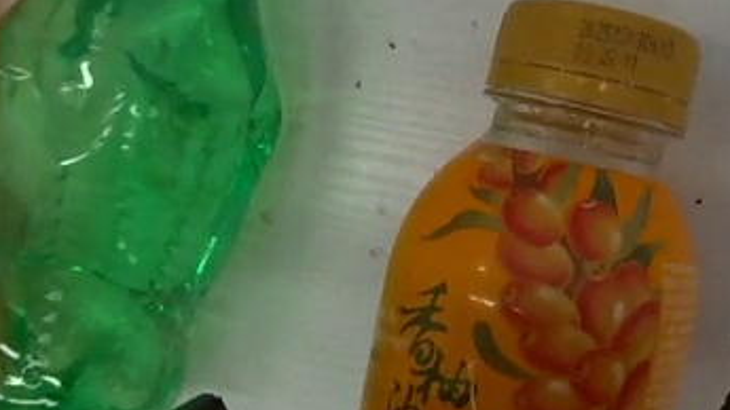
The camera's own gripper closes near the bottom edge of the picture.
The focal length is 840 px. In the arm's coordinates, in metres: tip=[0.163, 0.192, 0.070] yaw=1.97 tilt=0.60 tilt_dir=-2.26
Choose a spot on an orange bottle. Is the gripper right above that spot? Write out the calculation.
Orange bottle: pixel (521, 349)
Spot straight below the gripper: (476, 396)
Gap right in the image ~ 0.009 m
Gap up in the image ~ 0.011 m
Image right, in the arm's axes = (cos(yaw), sin(yaw)) = (cos(1.97), sin(1.97)) = (-0.389, 0.921)
Image up, in the arm's axes = (-sin(yaw), cos(yaw)) = (-0.921, -0.389)
Move = gap right * image right + gap up * image up = 0.009 * (-0.389, 0.921) + 0.011 * (-0.921, -0.389) = (-0.014, 0.004) m
New position = tip + move = (0.163, 0.192) + (-0.014, 0.004) = (0.149, 0.196) m
Distance to move = sqrt((-0.014)**2 + 0.004**2) = 0.015 m
Lined up (within 0.02 m)? 0.015 < 0.02, so yes
